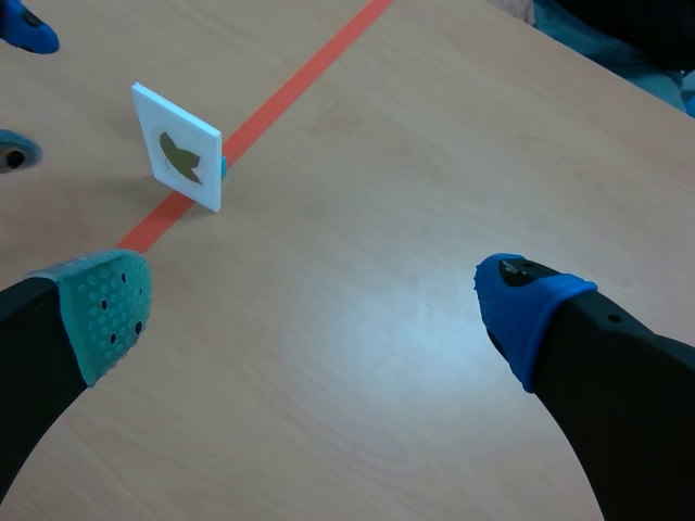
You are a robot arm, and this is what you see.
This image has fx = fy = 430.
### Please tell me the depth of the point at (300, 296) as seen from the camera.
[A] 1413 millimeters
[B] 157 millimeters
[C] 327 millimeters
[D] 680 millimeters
C

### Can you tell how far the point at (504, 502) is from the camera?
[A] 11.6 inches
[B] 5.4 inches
A

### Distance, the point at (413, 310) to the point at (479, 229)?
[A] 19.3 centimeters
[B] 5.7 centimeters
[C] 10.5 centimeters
C

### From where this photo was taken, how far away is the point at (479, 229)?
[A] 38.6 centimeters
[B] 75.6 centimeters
A

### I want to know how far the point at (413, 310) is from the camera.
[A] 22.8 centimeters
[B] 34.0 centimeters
B

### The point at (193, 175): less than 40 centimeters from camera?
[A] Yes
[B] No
A

